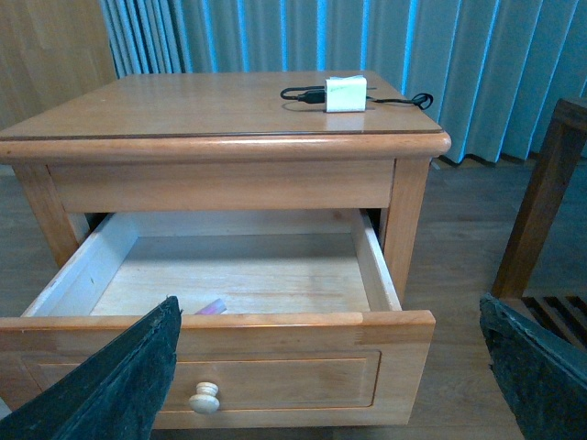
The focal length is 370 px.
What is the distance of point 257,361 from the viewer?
0.966 feet

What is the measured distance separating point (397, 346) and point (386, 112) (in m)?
0.277

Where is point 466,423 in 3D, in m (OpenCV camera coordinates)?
(0.290, 0.335, 0.609)

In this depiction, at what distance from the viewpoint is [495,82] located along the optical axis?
1.417 meters

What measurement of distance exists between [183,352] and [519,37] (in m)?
1.556

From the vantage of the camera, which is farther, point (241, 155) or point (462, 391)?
point (462, 391)

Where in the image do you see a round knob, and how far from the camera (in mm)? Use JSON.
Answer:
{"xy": [203, 398], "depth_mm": 294}

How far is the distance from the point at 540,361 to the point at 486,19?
1.530 m

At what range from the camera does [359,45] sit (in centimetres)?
134.1

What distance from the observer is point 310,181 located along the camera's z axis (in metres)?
0.397

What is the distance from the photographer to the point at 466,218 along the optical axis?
117.5 centimetres

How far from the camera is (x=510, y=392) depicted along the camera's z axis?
0.086m

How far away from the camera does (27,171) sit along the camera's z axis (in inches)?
15.32

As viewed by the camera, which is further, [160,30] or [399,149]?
[160,30]

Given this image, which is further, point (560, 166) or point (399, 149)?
point (560, 166)

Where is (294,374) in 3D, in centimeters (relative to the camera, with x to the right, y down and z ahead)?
(0.0, 12.5, 30.4)

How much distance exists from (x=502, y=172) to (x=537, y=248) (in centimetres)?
88.7

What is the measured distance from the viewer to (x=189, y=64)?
1337 millimetres

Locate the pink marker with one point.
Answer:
(210, 309)
